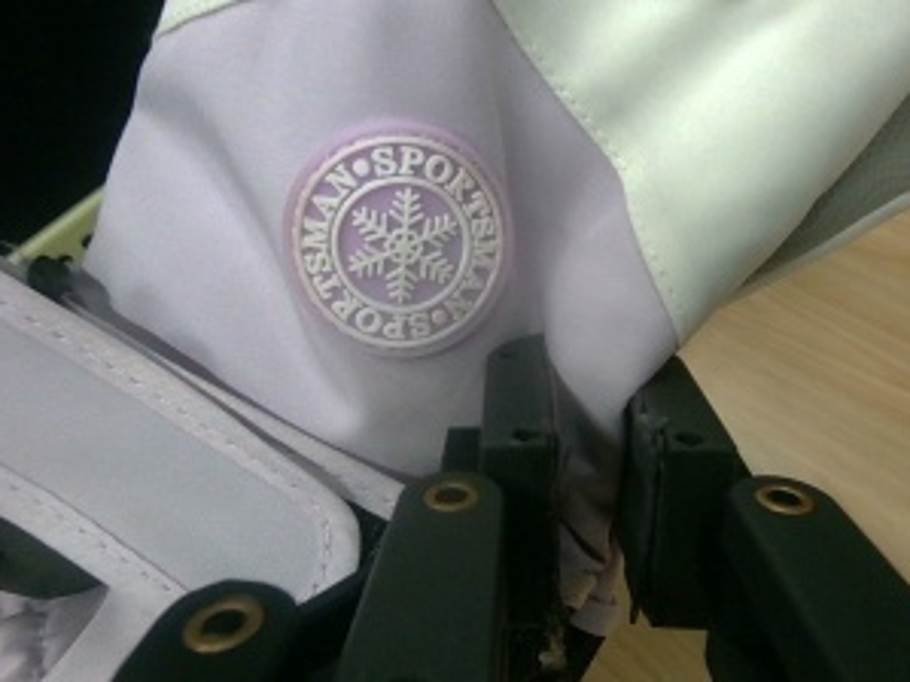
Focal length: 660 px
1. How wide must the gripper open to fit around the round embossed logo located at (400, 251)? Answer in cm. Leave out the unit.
2.8
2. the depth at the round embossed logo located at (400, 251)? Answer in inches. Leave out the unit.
3.5
